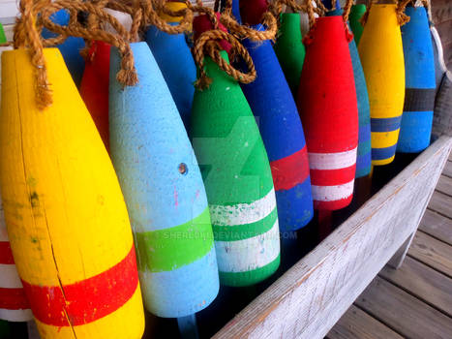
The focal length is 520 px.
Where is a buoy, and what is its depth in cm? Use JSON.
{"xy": [162, 191], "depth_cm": 74.5}
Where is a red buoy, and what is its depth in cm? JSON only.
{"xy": [330, 113], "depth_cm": 94.9}
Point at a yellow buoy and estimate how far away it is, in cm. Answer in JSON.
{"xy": [383, 78], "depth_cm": 107.7}
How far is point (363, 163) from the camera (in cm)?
110.3
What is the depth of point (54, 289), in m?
0.702
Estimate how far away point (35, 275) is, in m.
0.704
